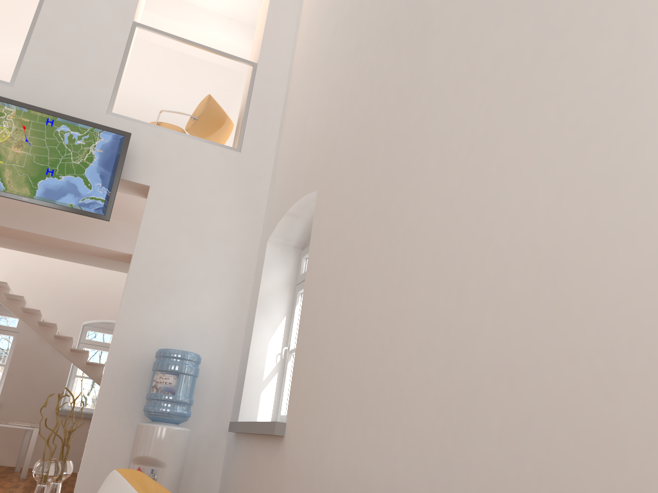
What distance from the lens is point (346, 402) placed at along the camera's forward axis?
279 centimetres

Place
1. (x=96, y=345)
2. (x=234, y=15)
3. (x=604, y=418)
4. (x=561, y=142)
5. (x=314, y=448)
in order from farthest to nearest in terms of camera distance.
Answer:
(x=96, y=345) > (x=234, y=15) > (x=314, y=448) > (x=561, y=142) > (x=604, y=418)

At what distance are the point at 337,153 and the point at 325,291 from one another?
1004 millimetres

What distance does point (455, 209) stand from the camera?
88.6 inches

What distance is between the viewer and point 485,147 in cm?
215

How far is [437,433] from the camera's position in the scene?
2008 mm

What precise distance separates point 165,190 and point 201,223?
17.8 inches

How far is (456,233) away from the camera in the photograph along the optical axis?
2.20 meters

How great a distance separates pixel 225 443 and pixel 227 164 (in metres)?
2.64

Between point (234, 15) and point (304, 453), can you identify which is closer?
point (304, 453)

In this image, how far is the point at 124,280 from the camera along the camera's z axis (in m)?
11.2

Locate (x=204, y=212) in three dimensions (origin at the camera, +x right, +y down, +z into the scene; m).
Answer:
(-1.20, -0.32, 5.46)

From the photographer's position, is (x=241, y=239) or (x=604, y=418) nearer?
(x=604, y=418)

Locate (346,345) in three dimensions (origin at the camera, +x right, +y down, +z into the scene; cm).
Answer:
(9, 52, 296)

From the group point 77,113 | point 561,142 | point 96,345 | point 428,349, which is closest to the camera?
point 561,142

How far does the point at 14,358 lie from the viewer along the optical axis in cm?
1012

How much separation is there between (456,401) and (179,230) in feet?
12.8

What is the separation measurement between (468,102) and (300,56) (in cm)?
385

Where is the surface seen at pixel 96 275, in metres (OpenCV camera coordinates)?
(-4.50, 0.57, 11.02)

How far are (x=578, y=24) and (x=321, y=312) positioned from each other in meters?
2.14

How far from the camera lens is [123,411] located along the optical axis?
15.5ft

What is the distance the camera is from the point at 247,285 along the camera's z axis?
5.42 m

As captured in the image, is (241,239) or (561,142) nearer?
(561,142)
